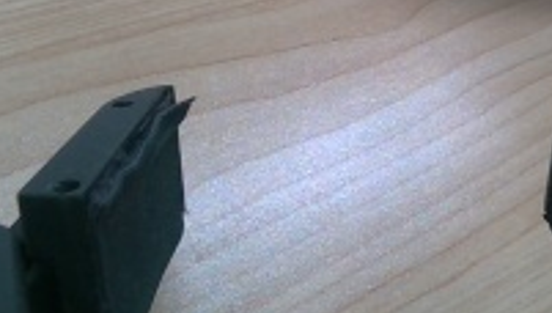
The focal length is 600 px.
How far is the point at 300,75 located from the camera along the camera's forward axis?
0.501ft

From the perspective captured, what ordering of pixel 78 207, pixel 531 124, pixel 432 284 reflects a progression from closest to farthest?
pixel 78 207 < pixel 432 284 < pixel 531 124

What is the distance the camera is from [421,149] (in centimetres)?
15.0

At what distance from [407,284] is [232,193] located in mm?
44

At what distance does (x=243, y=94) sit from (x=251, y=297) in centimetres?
4.9

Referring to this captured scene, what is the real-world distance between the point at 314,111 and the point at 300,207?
2.6 cm

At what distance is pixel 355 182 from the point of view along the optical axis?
141 mm

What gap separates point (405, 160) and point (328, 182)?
2.2 centimetres

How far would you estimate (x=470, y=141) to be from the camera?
154 mm

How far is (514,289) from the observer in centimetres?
13.7

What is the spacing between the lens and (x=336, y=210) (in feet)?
0.450

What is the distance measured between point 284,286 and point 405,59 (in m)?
0.073

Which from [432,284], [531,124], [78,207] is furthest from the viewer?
[531,124]

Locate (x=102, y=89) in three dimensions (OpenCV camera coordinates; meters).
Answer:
(-0.039, -0.015, 0.140)

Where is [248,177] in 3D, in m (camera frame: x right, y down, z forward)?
(-0.006, 0.005, 0.137)

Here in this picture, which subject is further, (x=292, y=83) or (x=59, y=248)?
(x=292, y=83)

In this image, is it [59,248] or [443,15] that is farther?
[443,15]

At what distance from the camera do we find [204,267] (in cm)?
12.5

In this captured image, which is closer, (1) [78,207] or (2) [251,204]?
(1) [78,207]

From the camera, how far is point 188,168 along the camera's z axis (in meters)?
0.135

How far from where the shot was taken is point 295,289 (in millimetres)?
127

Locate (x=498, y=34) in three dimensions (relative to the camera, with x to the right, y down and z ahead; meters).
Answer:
(0.068, -0.037, 0.175)

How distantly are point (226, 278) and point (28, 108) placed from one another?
5.7cm
